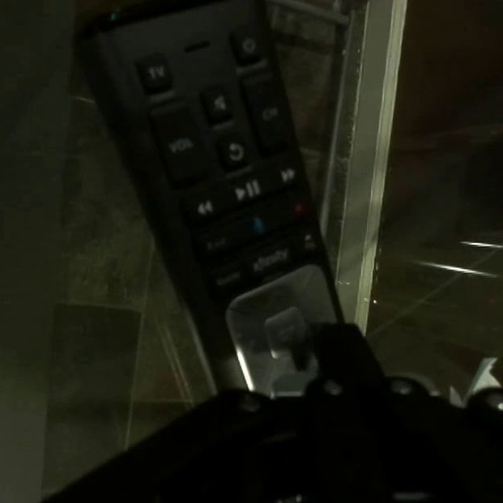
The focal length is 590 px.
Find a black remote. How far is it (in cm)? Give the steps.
Position in the image: (179, 61)
Opposite edges: (146, 214), (304, 174)
Apparent size = sqrt((304 - 146)^2 + (214 - 174)^2) = 163 px
True size ≈ 4.5 cm
Distance = focal length * true size / apparent size = 590 * 4.5 / 163 = 16.3 cm
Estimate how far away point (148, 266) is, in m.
0.188
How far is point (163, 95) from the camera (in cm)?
14.8
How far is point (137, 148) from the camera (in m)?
0.150
